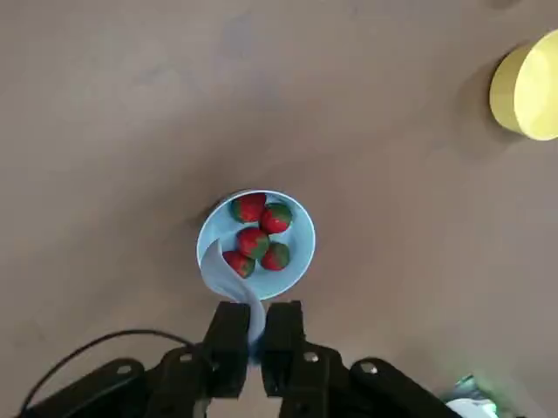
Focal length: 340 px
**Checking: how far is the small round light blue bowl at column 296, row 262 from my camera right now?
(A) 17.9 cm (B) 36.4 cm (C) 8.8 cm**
B

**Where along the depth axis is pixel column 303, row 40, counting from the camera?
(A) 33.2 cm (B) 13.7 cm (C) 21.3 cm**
A

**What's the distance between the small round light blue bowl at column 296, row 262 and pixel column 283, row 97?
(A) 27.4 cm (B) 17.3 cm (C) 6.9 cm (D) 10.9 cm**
B

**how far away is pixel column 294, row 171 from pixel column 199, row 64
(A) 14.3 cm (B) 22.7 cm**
A

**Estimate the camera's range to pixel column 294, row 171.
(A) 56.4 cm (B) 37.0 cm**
B

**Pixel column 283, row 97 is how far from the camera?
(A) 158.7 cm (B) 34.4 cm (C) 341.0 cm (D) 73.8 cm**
B

